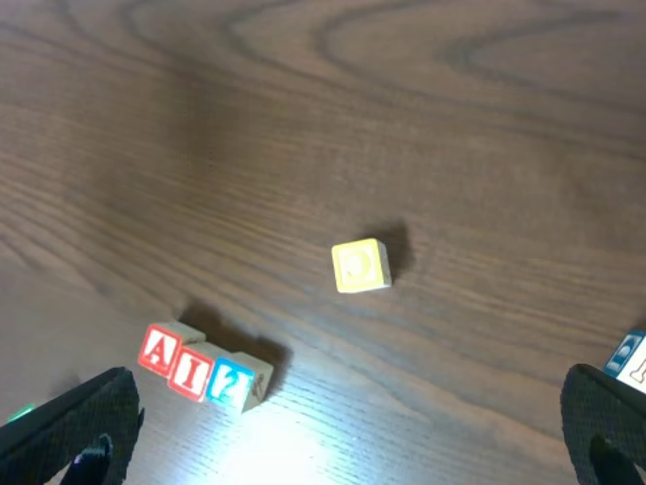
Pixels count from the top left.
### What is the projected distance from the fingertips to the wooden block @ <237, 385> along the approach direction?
Approximately 147 mm

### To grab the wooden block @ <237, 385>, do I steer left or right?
Left

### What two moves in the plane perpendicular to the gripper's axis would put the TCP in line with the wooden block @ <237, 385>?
70 mm left, 133 mm down

